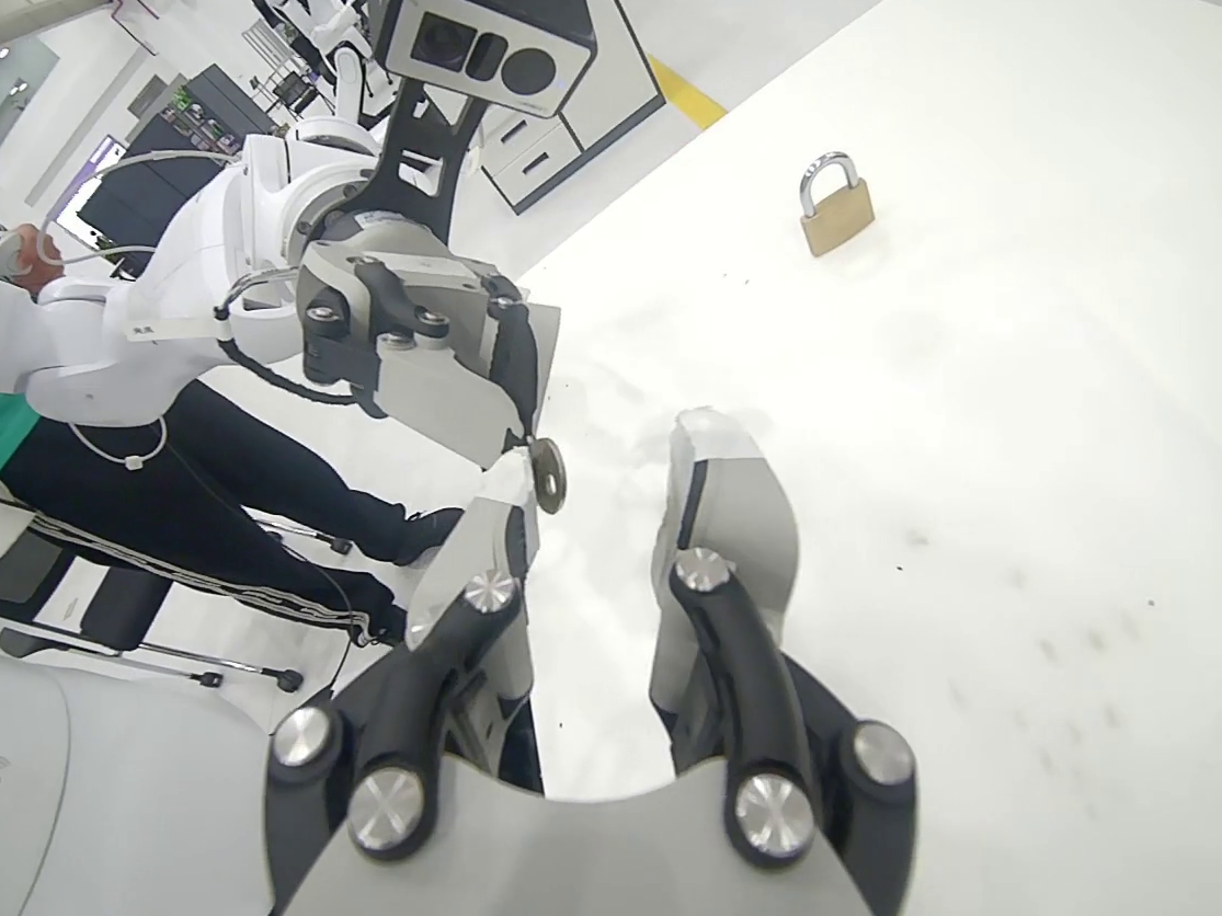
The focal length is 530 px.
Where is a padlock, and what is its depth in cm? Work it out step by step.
Pixel: (832, 220)
Edge pixels: (803, 214), (866, 183)
Size in the image = √((866 − 803)² + (214 − 183)²) = 70 px
Real size ≈ 4.3 cm
Distance from the camera = focal length × real size / size in the image = 530 × 4.3 / 70 = 32.6 cm
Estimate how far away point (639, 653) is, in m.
0.30
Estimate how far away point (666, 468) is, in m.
0.35
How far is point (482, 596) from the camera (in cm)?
9.0
